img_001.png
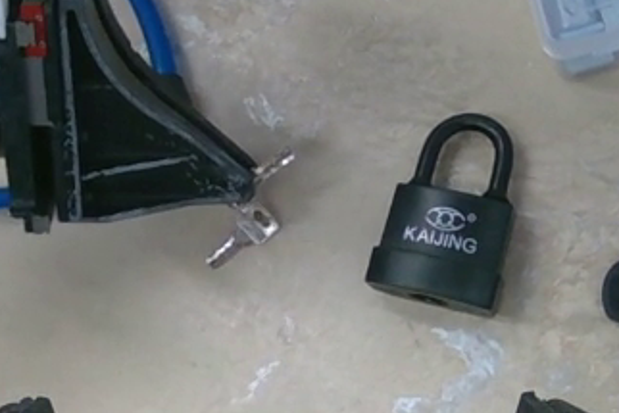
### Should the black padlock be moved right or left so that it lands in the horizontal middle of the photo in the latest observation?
left

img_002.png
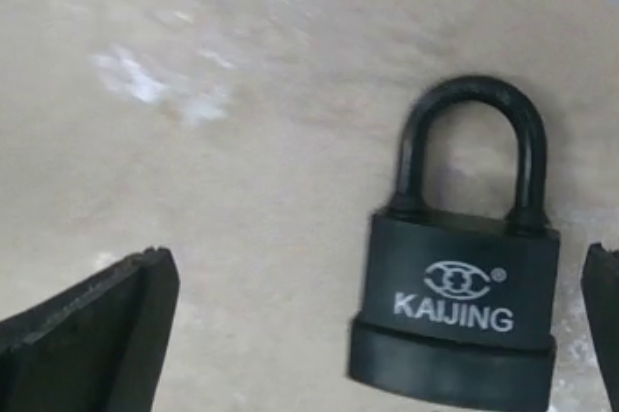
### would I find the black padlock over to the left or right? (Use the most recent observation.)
right

